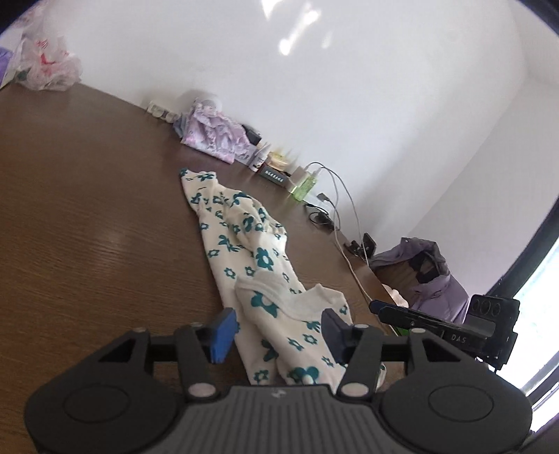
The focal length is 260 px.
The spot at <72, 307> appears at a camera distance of 0.139 meters.
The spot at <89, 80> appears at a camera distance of 0.460 meters.
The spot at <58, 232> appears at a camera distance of 0.168 meters.
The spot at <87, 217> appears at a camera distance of 0.206 meters.
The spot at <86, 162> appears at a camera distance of 0.260 meters.
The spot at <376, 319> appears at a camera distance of 0.491 meters.
